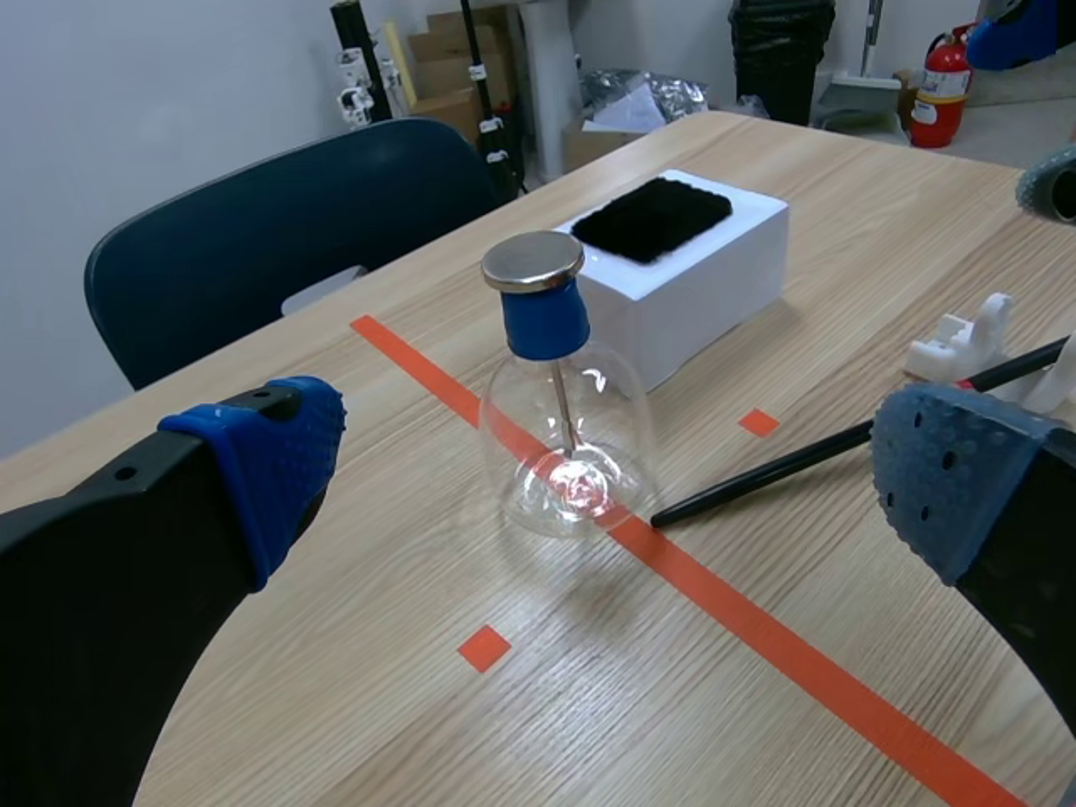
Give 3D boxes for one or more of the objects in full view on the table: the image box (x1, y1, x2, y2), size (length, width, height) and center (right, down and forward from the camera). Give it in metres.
clear glass bottle: [479, 232, 656, 538], [0.086, 0.056, 0.155], [0.012, 0.002, 0.335] m

